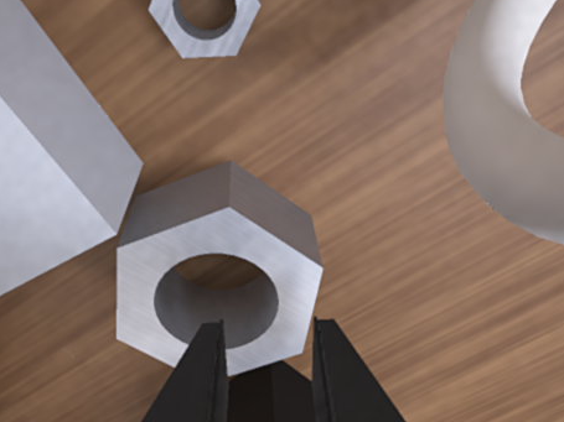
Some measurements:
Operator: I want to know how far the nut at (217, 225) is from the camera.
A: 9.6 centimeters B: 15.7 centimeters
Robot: A
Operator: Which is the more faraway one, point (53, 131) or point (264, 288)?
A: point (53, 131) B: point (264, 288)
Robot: B
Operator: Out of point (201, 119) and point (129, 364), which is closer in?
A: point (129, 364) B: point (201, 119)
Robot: B
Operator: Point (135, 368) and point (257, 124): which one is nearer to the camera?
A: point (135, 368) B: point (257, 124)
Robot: B
